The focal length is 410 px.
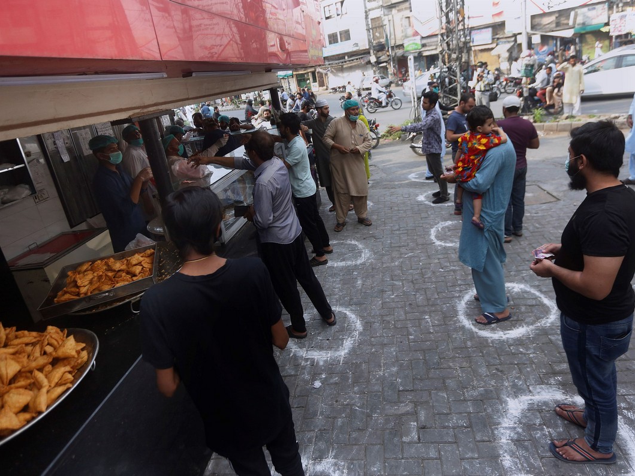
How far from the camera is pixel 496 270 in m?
3.76

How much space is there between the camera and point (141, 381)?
2821mm

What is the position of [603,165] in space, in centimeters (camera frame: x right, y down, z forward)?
(140, -36, 207)

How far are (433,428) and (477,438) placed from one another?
28cm

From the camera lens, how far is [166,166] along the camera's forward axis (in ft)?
12.0

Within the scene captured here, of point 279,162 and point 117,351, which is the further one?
point 279,162

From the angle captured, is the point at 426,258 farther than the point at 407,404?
Yes

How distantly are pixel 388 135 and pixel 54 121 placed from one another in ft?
44.1

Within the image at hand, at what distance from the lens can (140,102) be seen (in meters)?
2.53

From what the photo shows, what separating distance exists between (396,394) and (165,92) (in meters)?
2.85

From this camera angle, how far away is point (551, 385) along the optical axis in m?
3.09

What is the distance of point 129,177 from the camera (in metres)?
4.76

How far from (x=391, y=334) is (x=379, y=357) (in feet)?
1.17

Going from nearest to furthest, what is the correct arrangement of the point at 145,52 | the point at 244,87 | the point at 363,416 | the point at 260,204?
1. the point at 145,52
2. the point at 363,416
3. the point at 260,204
4. the point at 244,87

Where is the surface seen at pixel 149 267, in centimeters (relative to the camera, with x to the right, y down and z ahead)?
(-143, 25, 342)

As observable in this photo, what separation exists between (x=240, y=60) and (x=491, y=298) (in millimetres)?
3037

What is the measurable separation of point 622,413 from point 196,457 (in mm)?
2833

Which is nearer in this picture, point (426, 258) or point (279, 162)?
point (279, 162)

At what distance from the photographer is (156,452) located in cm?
248

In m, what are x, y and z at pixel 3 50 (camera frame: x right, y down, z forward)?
(-0.93, -0.56, 1.18)

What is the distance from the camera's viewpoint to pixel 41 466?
1.92 metres

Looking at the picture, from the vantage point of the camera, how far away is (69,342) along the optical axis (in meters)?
2.36

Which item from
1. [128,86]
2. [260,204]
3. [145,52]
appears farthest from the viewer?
[260,204]
